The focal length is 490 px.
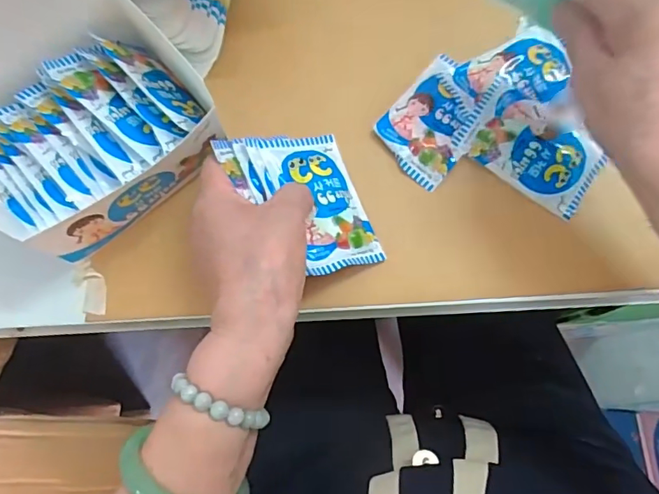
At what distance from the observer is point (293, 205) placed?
0.978 feet

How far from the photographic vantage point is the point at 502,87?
37.8cm

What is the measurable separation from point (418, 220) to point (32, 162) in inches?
10.54

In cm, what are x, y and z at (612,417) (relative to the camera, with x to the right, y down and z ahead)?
(43.7, 26.4, 76.4)

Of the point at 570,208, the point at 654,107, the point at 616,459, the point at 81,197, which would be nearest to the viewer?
the point at 654,107

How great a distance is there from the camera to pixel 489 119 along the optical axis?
14.67 inches

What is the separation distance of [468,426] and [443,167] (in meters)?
0.217

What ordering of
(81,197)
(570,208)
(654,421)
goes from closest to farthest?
(81,197), (570,208), (654,421)

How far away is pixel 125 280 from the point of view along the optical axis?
354mm

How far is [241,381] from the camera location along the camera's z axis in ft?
0.847

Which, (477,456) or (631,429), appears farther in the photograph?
(631,429)

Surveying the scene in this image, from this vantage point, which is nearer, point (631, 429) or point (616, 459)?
point (616, 459)

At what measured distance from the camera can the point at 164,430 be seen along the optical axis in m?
0.261

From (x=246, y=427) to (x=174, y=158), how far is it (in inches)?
6.69

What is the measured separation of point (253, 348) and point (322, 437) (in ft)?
0.932

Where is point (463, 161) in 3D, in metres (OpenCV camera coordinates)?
(0.099, -0.064, 0.368)

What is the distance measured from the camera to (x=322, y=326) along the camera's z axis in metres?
0.565

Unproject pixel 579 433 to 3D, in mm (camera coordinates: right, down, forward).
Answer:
(230, 173, 456)

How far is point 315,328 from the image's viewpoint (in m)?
0.557

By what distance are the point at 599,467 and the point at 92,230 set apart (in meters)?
0.434

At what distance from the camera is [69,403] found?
1020mm

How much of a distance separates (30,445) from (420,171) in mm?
420
